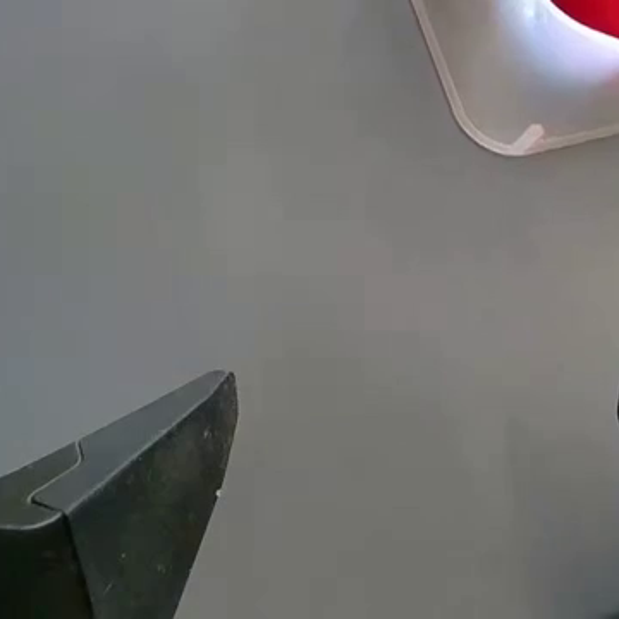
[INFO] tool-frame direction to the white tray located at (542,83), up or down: Up
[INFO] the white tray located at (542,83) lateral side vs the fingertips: Right
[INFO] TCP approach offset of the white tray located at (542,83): 9.4 cm
